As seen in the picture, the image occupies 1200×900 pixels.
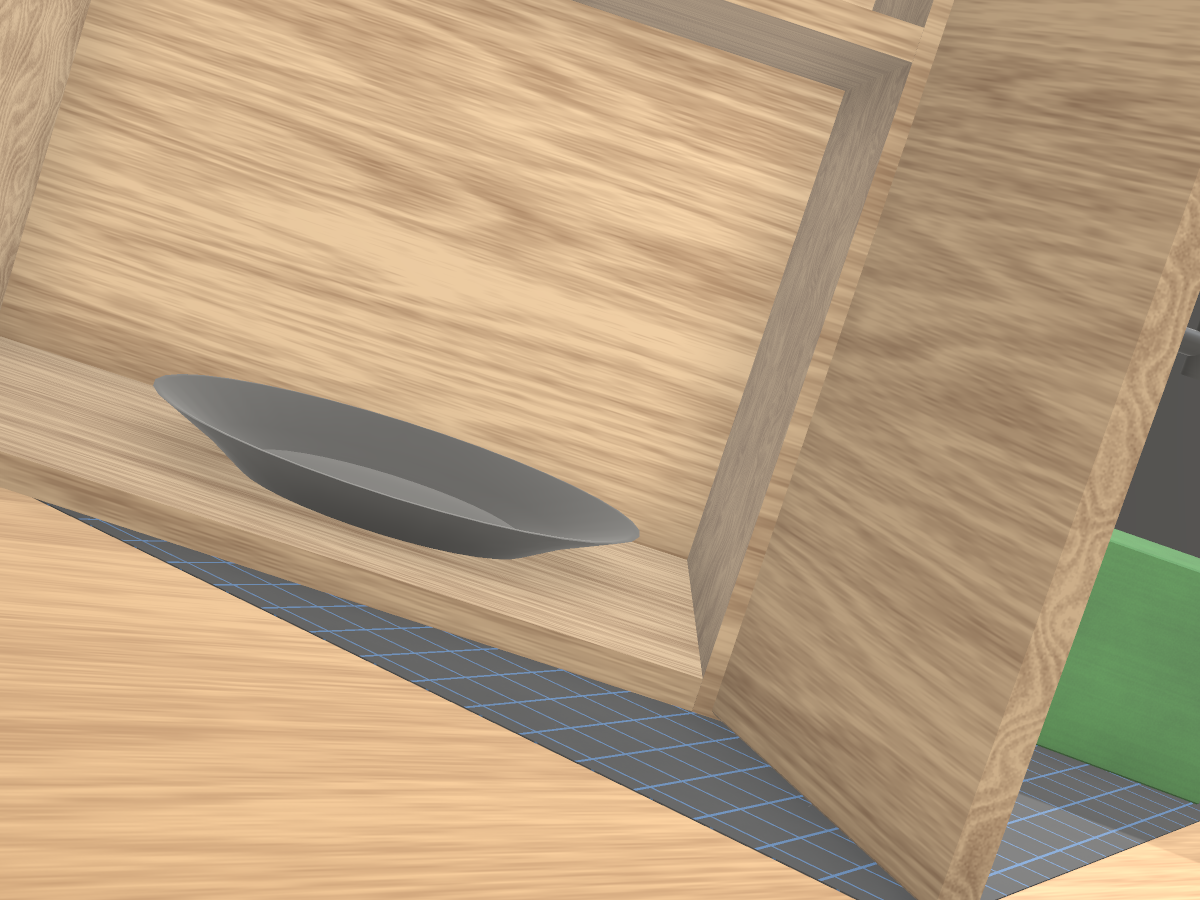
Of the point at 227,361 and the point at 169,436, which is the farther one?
the point at 227,361

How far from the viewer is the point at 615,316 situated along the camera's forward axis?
106.7 cm

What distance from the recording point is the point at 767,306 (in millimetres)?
1066

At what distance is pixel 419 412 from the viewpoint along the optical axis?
3.526 feet

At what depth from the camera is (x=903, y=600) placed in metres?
0.717

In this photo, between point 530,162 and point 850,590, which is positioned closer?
point 850,590

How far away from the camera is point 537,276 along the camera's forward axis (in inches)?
41.96

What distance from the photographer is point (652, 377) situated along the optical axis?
107.1 centimetres

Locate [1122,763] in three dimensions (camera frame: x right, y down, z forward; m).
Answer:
(0.228, 0.137, 0.968)

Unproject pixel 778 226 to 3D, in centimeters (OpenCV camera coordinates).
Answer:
(8.5, -10.7, 106.1)

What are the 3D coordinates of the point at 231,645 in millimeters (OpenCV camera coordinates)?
(-118, 62, 710)

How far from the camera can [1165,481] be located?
4665mm

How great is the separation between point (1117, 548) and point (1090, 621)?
34 mm

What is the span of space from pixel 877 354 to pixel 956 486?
0.085 metres

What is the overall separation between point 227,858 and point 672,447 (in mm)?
573

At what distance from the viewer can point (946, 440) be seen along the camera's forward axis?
718 millimetres

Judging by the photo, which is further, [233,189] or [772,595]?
[233,189]

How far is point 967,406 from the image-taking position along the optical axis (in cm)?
71.2

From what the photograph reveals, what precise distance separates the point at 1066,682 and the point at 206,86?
48.6 centimetres

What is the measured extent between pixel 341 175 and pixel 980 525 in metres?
0.472

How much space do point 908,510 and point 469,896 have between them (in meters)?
0.240

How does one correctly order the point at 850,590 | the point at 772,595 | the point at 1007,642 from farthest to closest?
the point at 772,595, the point at 850,590, the point at 1007,642

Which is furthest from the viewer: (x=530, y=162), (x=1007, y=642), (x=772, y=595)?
(x=530, y=162)
